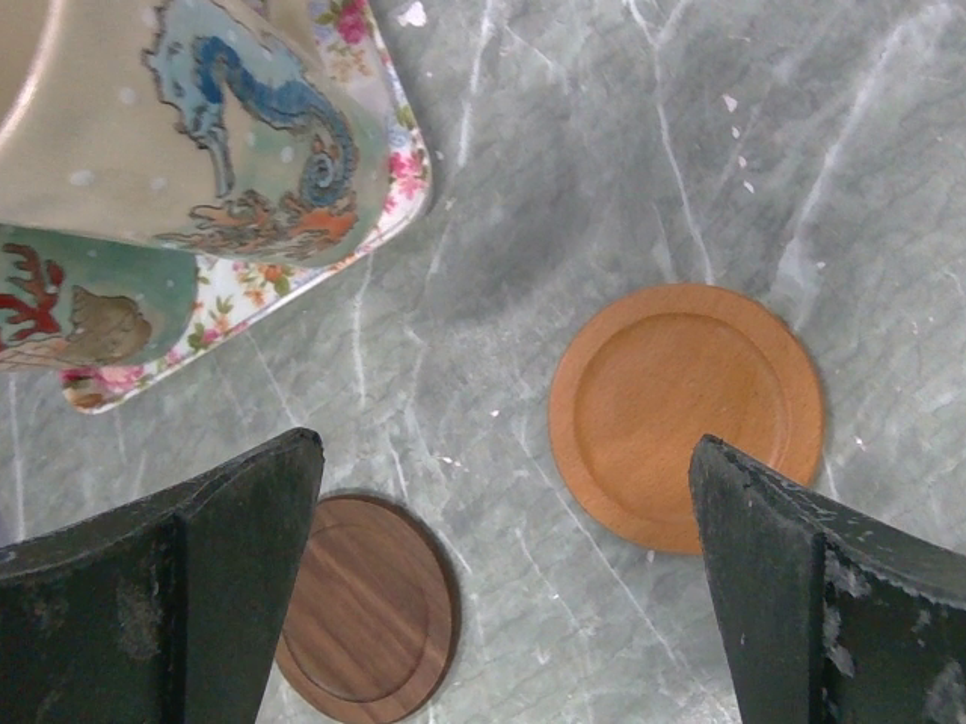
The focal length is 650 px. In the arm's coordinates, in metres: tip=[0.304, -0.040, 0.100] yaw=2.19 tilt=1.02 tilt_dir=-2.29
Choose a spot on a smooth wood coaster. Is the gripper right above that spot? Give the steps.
Smooth wood coaster: at (687, 365)
Spot straight below the gripper: (593, 437)
Error right in the image ≈ 0.032 m
Error up in the image ≈ 0.024 m
Image right, in the arm's axes = (cos(yaw), sin(yaw)) = (cos(2.19), sin(2.19)) = (-0.580, 0.814)
Image up, in the arm's axes = (-sin(yaw), cos(yaw)) = (-0.814, -0.580)
Move = error right × image right + error up × image up = 0.032 × (-0.580, 0.814) + 0.024 × (-0.814, -0.580) = (-0.038, 0.012) m
New position = tip + move = (0.304, -0.040) + (-0.038, 0.012) = (0.266, -0.028) m
Distance to move = √((-0.038)² + 0.012²) = 0.040 m
Lined up (within 0.02 m)? 0.040 ≥ 0.02, so no
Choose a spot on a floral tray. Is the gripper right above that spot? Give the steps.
Floral tray: at (243, 290)
Spot straight below the gripper: (593, 437)
Error right in the image ≈ -0.160 m
Error up in the image ≈ 0.061 m
Image right, in the arm's axes = (cos(yaw), sin(yaw)) = (cos(2.19), sin(2.19)) = (-0.580, 0.814)
Image up, in the arm's axes = (-sin(yaw), cos(yaw)) = (-0.814, -0.580)
Move = error right × image right + error up × image up = -0.160 × (-0.580, 0.814) + 0.061 × (-0.814, -0.580) = (0.043, -0.166) m
New position = tip + move = (0.304, -0.040) + (0.043, -0.166) = (0.347, -0.206) m
Distance to move = √(0.043² + (-0.166)²) = 0.171 m
Lined up (within 0.02 m)? 0.171 ≥ 0.02, so no
